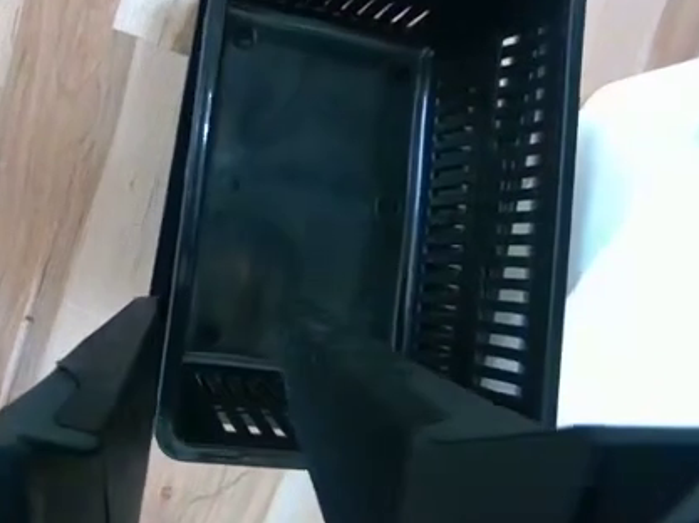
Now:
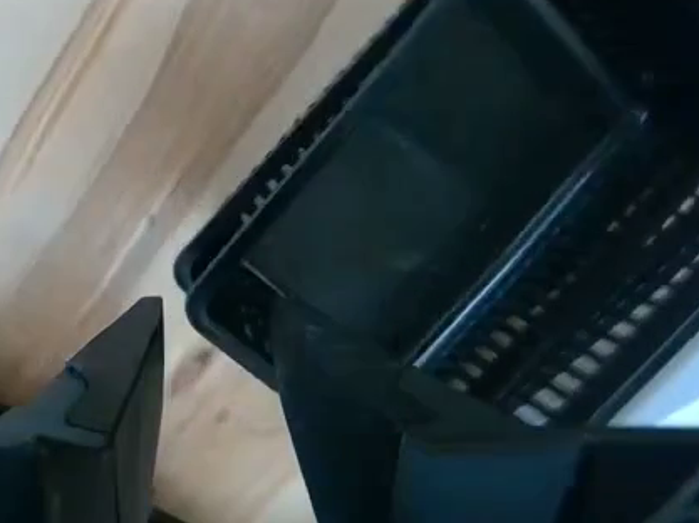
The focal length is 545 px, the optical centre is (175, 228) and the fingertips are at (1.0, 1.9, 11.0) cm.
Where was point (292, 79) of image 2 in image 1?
[115, 150]
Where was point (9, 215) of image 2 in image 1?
out of view
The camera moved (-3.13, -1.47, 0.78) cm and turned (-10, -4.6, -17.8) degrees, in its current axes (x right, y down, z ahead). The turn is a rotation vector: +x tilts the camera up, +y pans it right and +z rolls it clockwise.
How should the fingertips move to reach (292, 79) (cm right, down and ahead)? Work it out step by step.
Match in image 1: (115, 150)
Lens distortion: small
With the camera's turn undone = (115, 150) rotated by (10, 4.6, 17.8) degrees = (200, 43)
Parallax in x = 200 − 292 = -92 px
Pixels from centre = 200 − 175 = 25 px
Depth = (focal length × move right − pixels from centre × move ahead) ÷ parallax = (545 × (-3.13) − 25 × 0.78) ÷ (-92) = (-1705.85 − 19.5) ÷ (-92) = -1725.35 ÷ (-92) = 18.8 cm
Right of the camera = (x − centre x) × depth ÷ focal length = (292 − 175) × 18.8 ÷ 545 = 4.0 cm
Down from the camera = (y − centre y) × depth ÷ focal length = (79 − 228) × 18.8 ÷ 545 = -5.1 cm
From the fingertips = (right, down, depth) − fingertips = (4.0, -5.1, 18.8) − (1.0, 1.9, 11.0) = (3.0, -7.0, 7.8) cm
Between the fingers? no
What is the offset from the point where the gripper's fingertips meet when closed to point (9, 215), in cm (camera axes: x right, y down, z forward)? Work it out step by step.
Match in image 1: out of view, so can't triangulate
Depth by eye ≈ 19.6 cm
Right of the camera = (x − centre x) × depth ÷ focal length = (9 − 175) × 19.6 ÷ 545 = -6.0 cm
Down from the camera = (y − centre y) × depth ÷ focal length = (215 − 228) × 19.6 ÷ 545 = -0.5 cm
From the fingertips = (right, down, depth) − fingertips = (-6.0, -0.5, 19.6) − (1.0, 1.9, 11.0) = (-7.0, -2.4, 8.6) cm
Between the fingers? no
